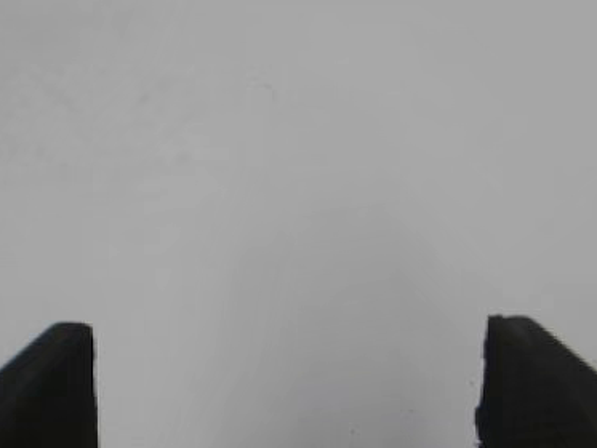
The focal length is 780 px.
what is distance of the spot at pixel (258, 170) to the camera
The distance between the lens and the spot at pixel (258, 170) is 43.7 cm.
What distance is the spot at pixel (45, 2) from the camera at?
The range from the camera to the spot at pixel (45, 2) is 51.1 cm.
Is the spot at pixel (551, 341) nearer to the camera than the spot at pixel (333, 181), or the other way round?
The spot at pixel (333, 181) and the spot at pixel (551, 341) differ in depth, and the closer of them is the spot at pixel (551, 341).
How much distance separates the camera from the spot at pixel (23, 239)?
The camera sees the spot at pixel (23, 239) at a depth of 40.3 cm.
